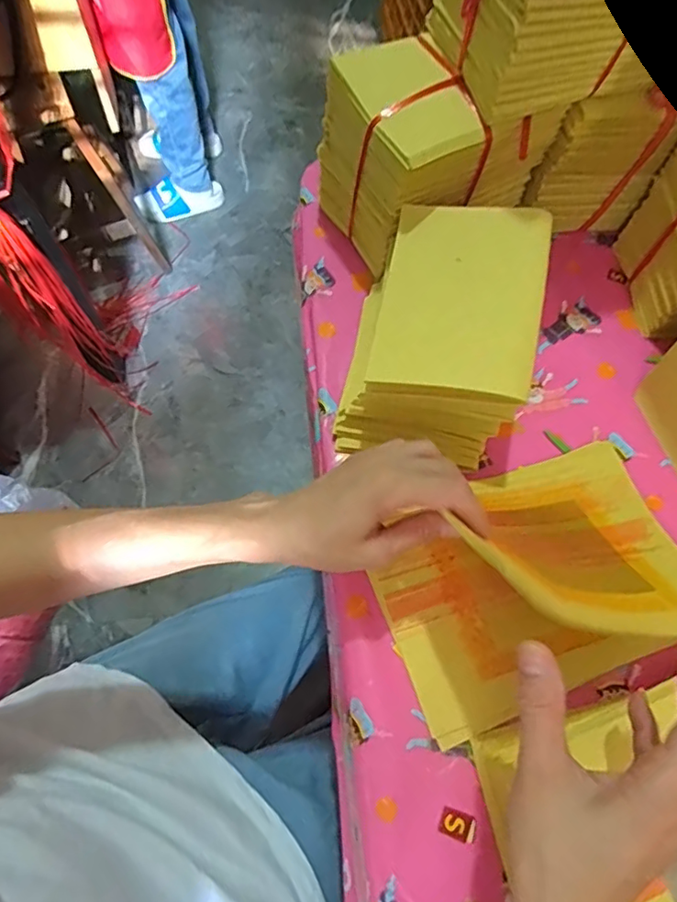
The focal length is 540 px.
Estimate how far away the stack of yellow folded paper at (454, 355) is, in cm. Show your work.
Endpoints: (506, 208), (464, 470)
Physical size ≈ 21.8 cm
Apparent size = √((506 - 464)² + (470 - 208)²) = 265 px
Distance = focal length × physical size / apparent size = 540 × 21.8 / 265 = 44.4 cm
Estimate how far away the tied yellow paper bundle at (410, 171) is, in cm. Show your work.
Endpoints: (379, 44), (379, 277)
Physical size ≈ 20.9 cm
Apparent size = 277 - 44 = 233 px
Distance = focal length × physical size / apparent size = 540 × 20.9 / 233 = 48.4 cm
